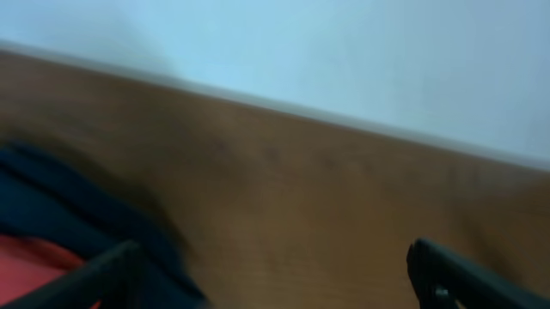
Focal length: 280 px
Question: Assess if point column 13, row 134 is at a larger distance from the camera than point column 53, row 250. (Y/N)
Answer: Y

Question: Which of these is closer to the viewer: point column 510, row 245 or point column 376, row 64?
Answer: point column 376, row 64

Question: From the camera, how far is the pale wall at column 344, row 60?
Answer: 437 millimeters

